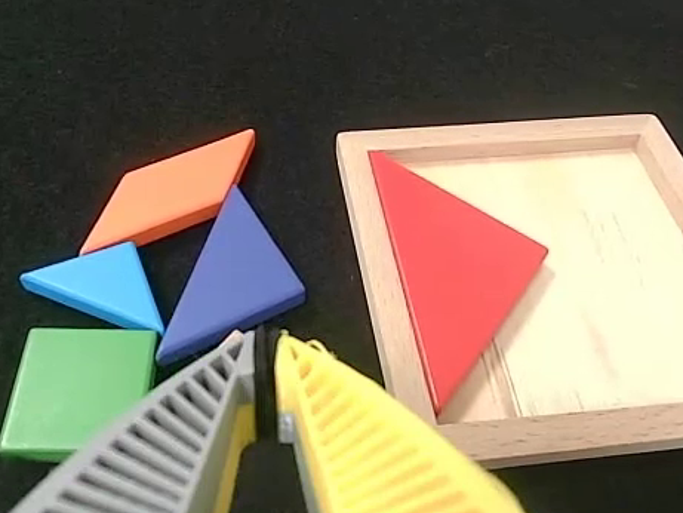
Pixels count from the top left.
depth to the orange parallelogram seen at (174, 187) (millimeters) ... 210
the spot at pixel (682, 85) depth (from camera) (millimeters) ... 273
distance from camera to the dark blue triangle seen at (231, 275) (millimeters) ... 194
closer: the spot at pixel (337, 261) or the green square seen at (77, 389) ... green square seen at (77, 389)
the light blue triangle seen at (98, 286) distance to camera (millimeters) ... 186
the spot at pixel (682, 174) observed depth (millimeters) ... 236
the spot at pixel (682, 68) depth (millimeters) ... 279
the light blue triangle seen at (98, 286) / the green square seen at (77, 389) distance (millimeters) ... 31
